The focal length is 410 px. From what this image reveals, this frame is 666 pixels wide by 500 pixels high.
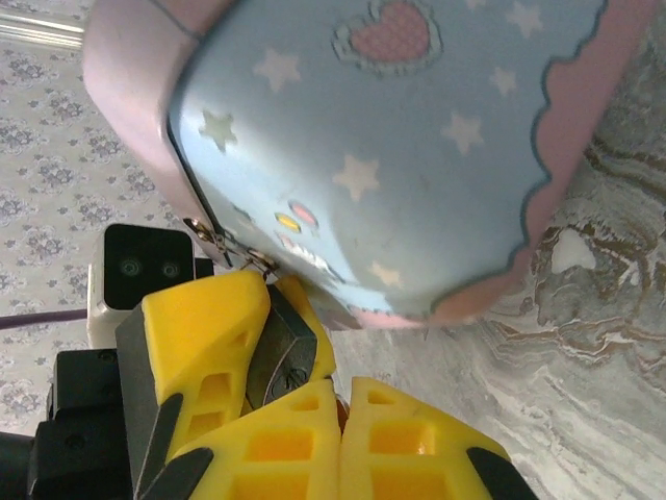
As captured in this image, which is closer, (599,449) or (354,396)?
(354,396)

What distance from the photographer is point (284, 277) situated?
123mm

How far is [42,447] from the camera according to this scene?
0.428 feet

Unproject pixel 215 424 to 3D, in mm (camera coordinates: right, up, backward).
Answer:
(-35, -51, -118)

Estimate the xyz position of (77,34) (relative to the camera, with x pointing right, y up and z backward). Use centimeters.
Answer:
(-43.3, 36.3, -67.7)

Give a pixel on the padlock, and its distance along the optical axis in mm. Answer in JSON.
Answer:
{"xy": [277, 357], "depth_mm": 112}

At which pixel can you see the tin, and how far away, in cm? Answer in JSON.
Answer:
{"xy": [396, 135], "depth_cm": 6.5}

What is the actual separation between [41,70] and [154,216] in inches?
12.12

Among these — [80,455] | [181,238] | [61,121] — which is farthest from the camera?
[61,121]

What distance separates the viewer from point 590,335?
0.151 meters

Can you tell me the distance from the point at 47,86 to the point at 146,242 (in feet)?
2.215

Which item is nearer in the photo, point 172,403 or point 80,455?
point 172,403

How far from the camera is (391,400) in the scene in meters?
0.080

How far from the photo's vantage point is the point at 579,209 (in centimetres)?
16.0

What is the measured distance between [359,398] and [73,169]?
73.9 cm

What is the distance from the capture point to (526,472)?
179 mm

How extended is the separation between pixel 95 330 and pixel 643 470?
8.42 inches

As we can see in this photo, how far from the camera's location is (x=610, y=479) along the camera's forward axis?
14.0 centimetres

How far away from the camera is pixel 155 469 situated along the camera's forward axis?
0.361 ft

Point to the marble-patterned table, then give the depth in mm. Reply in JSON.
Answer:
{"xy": [614, 311], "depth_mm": 142}

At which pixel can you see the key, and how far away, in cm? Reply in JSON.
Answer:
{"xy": [338, 414], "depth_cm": 7.5}
